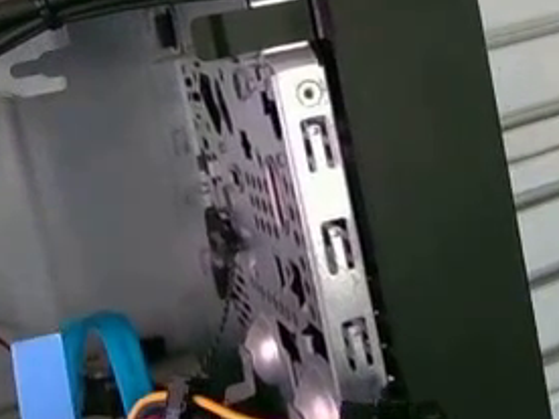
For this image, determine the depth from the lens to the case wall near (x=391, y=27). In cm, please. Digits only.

16.3

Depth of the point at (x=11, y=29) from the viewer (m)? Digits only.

0.178

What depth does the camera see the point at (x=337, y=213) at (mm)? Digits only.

169

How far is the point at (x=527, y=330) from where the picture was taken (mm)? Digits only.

182

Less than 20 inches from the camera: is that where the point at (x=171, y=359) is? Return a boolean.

true

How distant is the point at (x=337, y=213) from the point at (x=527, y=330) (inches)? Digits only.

2.1

